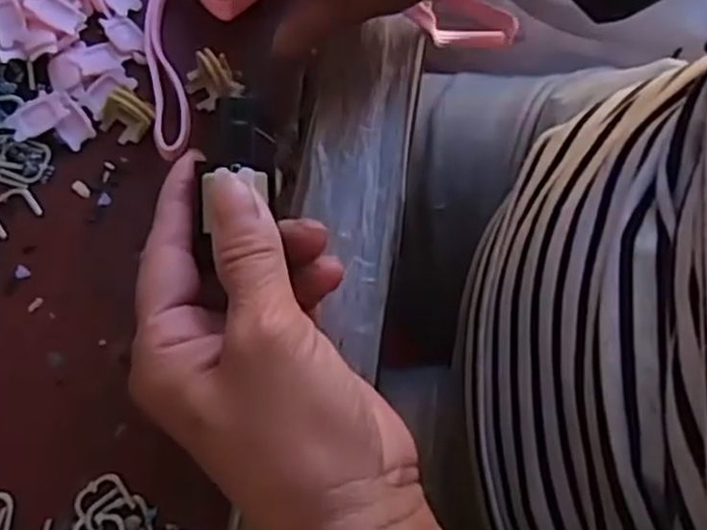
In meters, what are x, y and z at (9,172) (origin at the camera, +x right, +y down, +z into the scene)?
(-0.141, -0.038, 0.299)

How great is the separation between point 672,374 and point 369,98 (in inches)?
5.97

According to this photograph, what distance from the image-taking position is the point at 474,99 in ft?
1.47

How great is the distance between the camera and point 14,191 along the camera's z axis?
29.9cm

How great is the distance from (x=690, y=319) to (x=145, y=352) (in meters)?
0.17

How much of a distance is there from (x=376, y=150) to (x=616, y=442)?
0.445 feet

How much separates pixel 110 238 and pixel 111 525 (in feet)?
0.35

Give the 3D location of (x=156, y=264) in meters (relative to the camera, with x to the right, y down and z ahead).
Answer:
(-0.060, 0.000, 0.230)

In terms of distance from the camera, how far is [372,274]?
0.30 metres

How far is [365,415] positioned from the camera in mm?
208

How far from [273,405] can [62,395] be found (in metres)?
0.12

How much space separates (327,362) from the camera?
20.7 centimetres

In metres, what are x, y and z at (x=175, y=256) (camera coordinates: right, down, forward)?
(-0.055, -0.003, 0.233)

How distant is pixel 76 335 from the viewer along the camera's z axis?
0.29 meters

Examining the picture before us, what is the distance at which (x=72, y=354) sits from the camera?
29.0cm

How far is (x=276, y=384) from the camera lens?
200 millimetres

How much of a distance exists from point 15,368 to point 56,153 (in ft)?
0.28

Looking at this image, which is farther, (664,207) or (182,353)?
(664,207)

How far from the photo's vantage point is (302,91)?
0.33 meters
